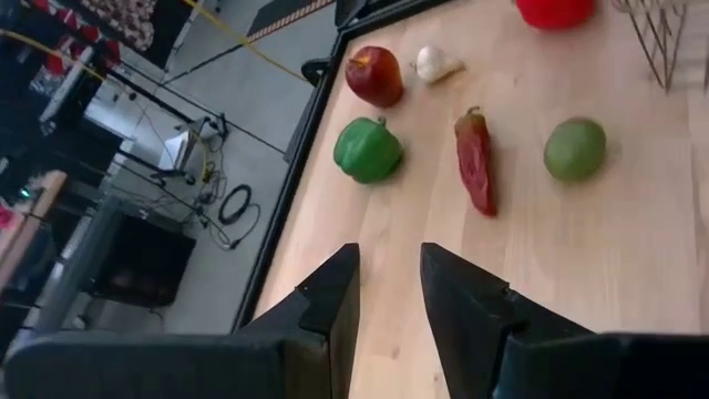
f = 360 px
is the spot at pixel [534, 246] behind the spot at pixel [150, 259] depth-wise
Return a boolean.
false
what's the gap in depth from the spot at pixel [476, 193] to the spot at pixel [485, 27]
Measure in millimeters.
approximately 124 millimeters
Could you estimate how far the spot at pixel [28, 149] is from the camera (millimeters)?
approximately 2333 millimeters
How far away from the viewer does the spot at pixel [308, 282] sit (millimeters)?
approximately 80 millimeters
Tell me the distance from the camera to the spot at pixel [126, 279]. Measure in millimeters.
approximately 2154 millimeters
